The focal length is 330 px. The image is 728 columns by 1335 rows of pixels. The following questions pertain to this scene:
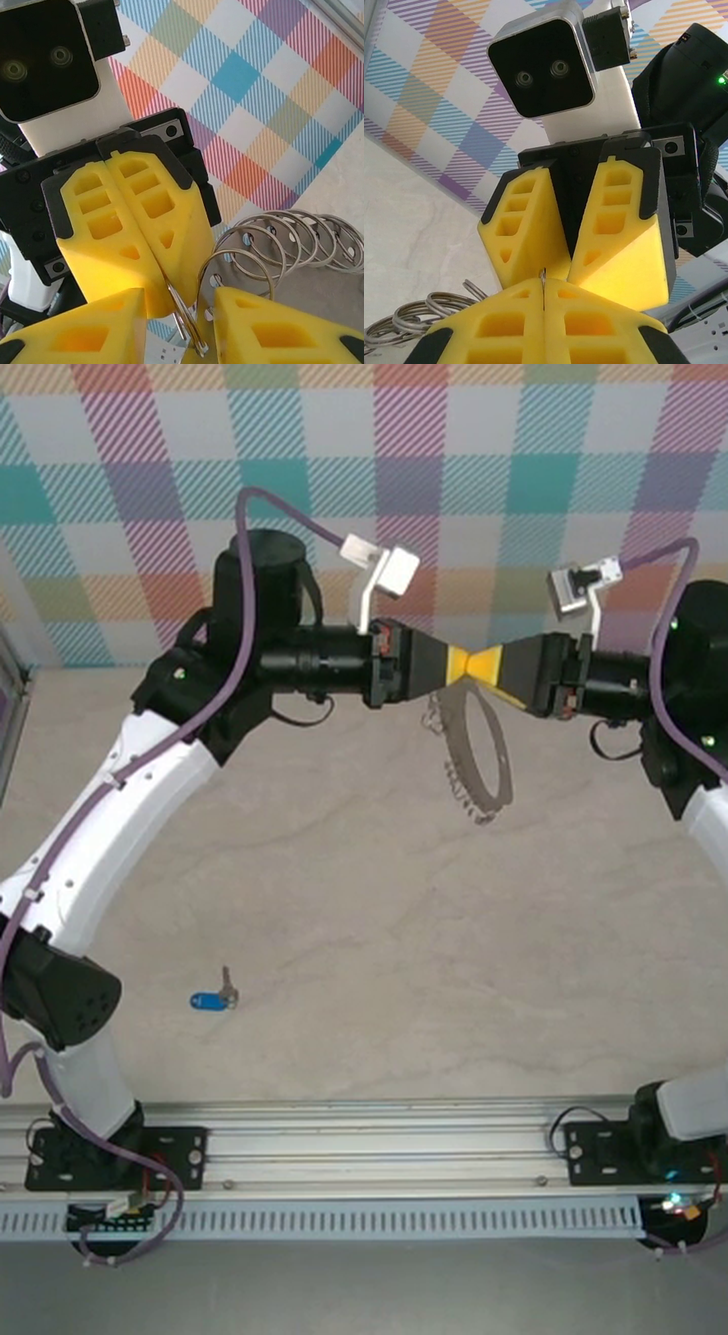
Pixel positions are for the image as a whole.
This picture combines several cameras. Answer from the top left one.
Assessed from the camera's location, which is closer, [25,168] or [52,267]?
[25,168]

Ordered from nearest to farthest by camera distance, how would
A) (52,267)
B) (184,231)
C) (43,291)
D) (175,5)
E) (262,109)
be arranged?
1. (184,231)
2. (52,267)
3. (43,291)
4. (175,5)
5. (262,109)

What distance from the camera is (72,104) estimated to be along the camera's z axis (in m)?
0.14

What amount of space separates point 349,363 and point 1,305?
46.8 cm

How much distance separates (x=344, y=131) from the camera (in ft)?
2.77

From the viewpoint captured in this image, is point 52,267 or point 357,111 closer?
point 52,267

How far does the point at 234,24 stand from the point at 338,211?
46.6 centimetres

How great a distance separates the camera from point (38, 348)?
2.39 inches

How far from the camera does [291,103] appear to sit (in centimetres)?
79.9

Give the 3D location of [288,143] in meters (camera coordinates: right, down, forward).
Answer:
(0.270, -0.098, 0.827)

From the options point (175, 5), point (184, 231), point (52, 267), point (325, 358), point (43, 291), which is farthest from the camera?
point (175, 5)

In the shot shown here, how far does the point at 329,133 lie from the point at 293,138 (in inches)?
3.81

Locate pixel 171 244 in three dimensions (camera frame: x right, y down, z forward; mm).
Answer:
(-3, 19, 97)

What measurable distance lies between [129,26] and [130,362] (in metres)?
0.74

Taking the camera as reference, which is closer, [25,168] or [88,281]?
[88,281]

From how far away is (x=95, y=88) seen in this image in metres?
0.14

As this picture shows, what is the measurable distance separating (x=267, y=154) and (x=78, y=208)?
2.501 ft

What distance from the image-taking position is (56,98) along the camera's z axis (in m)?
0.14

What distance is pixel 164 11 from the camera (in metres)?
0.70

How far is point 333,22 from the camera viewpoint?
75.0cm

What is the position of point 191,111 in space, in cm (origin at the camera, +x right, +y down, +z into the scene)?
(2.1, -16.8, 76.9)

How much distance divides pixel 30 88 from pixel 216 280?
105 millimetres

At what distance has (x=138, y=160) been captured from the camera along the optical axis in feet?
0.43
